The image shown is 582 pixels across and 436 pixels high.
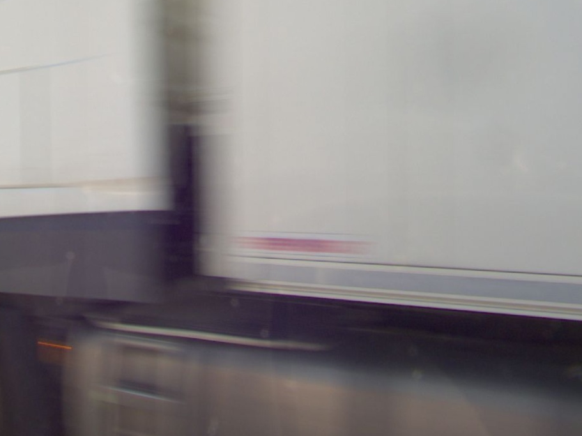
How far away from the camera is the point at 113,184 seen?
7.74 feet

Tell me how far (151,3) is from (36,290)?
1225 millimetres

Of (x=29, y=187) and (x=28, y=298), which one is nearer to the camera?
(x=29, y=187)

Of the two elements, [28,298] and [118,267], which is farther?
[28,298]

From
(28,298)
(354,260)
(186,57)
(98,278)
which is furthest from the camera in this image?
(28,298)

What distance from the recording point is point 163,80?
228cm

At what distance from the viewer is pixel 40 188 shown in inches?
98.6

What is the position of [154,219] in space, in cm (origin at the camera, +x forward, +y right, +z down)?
(229, -50, 1)

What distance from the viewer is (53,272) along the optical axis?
7.91 ft

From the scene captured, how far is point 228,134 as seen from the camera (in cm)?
219

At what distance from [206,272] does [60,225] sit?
0.71 metres

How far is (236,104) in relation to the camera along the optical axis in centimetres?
216

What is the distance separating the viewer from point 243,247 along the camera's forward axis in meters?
2.10

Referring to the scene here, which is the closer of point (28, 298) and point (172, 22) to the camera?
point (172, 22)

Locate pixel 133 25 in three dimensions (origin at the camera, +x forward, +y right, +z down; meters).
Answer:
(2.32, -0.60, -0.71)

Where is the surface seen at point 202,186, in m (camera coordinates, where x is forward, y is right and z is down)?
(2.23, -0.32, -0.11)

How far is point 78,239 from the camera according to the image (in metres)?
2.41

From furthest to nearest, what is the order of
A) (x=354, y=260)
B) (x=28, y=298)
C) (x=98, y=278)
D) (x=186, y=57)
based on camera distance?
(x=28, y=298) → (x=98, y=278) → (x=186, y=57) → (x=354, y=260)

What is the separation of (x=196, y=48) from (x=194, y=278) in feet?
2.59

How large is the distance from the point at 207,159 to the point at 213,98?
210mm

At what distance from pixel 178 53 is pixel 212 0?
22 cm

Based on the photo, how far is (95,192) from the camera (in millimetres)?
2408

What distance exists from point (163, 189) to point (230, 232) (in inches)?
13.5
